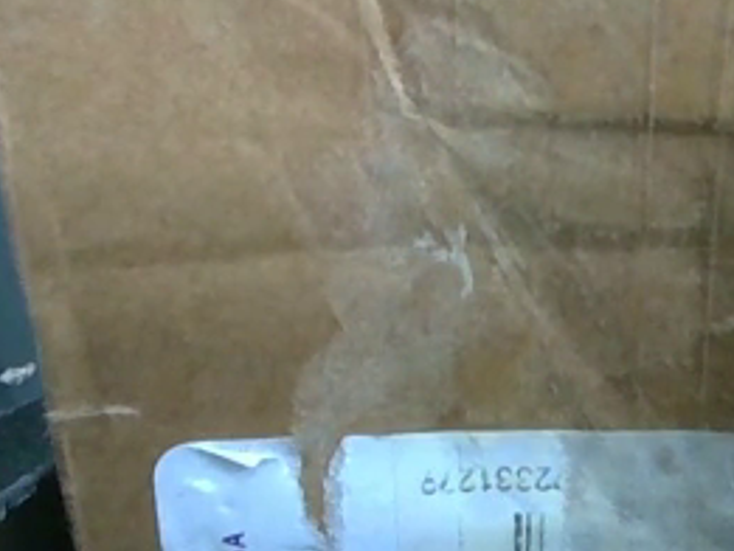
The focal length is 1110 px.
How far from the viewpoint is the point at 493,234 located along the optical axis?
0.070 m

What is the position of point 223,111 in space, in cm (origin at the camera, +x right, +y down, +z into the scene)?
(-0.8, -1.0, 6.8)

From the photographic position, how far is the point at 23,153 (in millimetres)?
71

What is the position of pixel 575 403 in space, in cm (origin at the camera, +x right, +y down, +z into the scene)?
(1.4, 0.9, 7.5)

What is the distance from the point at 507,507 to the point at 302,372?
0.057ft

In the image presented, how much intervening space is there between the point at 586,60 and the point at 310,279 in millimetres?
23

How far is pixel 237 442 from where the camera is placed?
0.079m

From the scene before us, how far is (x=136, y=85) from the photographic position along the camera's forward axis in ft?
0.224

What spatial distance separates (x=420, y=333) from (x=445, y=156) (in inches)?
0.49

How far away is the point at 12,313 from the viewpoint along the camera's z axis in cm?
33.0

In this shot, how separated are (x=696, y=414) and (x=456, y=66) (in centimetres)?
2.9

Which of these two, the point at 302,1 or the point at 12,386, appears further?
the point at 12,386

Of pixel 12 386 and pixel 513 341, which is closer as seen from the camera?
pixel 513 341

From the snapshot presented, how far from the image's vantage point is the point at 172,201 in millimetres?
72

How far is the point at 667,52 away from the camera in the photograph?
6.3 cm

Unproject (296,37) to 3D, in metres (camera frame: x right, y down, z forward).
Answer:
(-0.004, -0.014, 0.066)

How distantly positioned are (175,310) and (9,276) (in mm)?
267

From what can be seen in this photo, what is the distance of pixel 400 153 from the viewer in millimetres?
68

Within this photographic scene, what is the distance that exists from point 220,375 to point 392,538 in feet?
0.056

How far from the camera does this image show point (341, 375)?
0.076m

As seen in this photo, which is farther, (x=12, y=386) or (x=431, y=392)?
(x=12, y=386)
